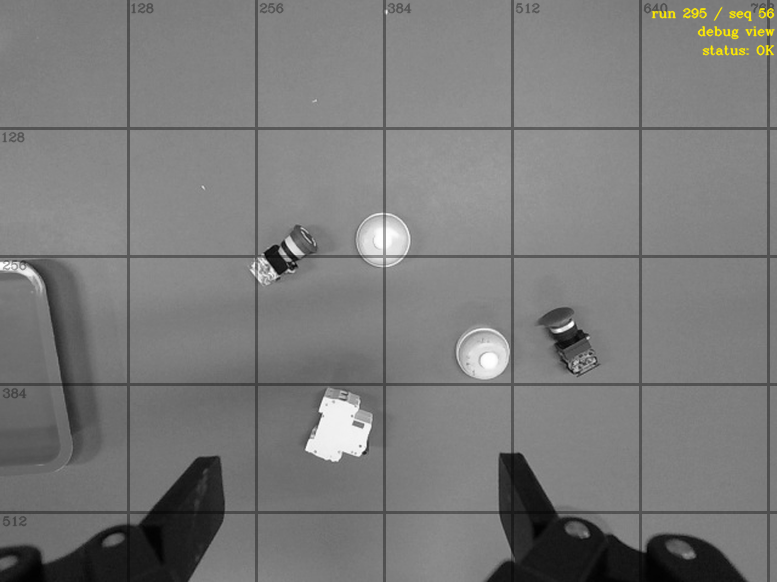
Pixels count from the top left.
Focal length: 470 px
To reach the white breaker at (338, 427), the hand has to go left.
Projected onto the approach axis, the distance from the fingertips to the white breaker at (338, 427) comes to 0.38 m.
